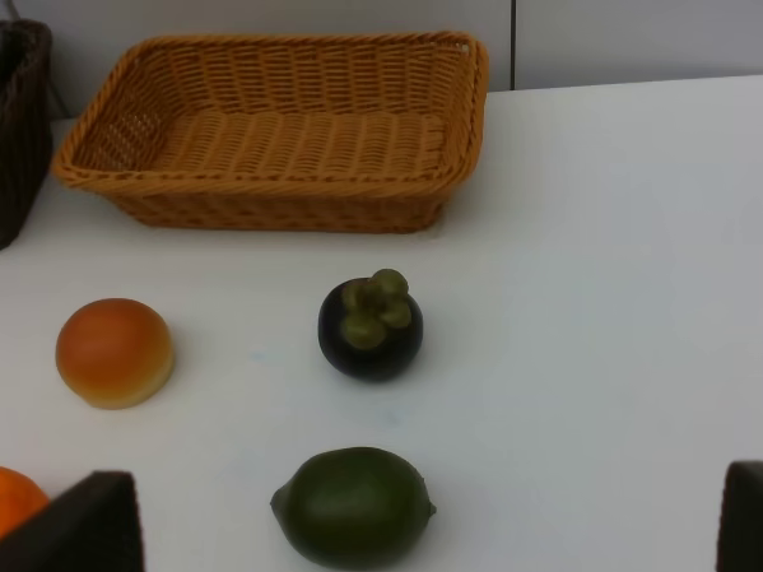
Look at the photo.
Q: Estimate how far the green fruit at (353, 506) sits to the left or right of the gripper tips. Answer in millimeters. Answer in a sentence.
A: The lateral move that lines the hand up with the green fruit at (353, 506) is 23 millimeters to the left.
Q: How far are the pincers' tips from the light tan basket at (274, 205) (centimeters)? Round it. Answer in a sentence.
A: The gap from the gripper tips to the light tan basket at (274, 205) is around 44 centimeters.
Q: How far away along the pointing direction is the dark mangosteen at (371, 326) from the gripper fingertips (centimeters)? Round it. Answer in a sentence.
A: The approach depth from the fingertips to the dark mangosteen at (371, 326) is about 30 centimeters.
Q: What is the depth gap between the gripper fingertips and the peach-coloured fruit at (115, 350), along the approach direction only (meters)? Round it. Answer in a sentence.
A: The gripper's remaining advance to be level with the peach-coloured fruit at (115, 350) is 0.31 meters.
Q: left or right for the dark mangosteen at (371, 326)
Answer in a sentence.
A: The dark mangosteen at (371, 326) is positioned to the gripper's left.
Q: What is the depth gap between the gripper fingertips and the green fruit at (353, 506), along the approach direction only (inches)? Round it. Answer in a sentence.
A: To be level with the green fruit at (353, 506), the gripper must still advance 8 inches.
